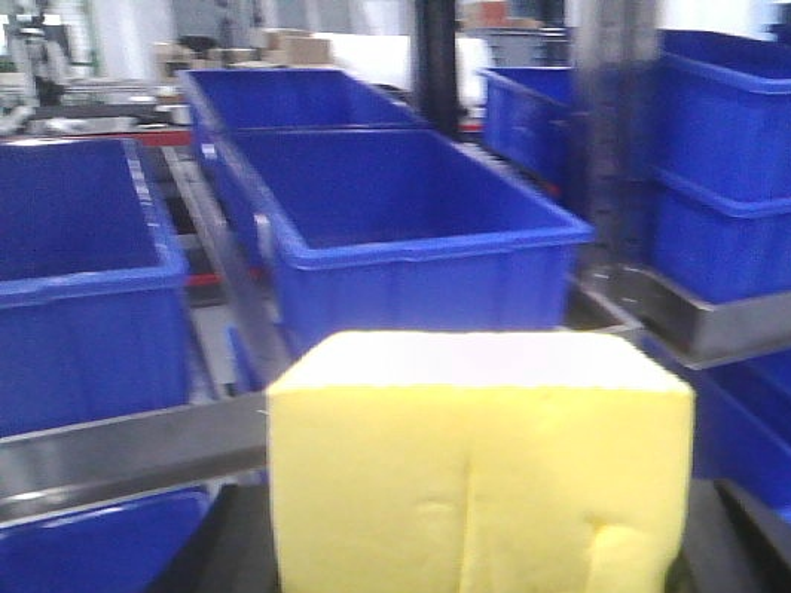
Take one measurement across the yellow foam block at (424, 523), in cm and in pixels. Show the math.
True size ≈ 4.8 cm
Endpoints: (275, 523), (681, 523)
Size in the image = 681 − 275 = 406 px
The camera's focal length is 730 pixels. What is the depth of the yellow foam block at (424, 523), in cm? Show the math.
Distance = focal length × true size / size in the image = 730 × 4.8 / 406 = 8.6 cm
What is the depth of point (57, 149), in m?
1.160
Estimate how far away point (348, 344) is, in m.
0.102
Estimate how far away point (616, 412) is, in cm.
8.5
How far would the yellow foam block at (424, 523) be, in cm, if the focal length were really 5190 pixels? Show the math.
Distance = focal length × true size / size in the image = 5190 × 4.8 / 406 = 61.4 cm
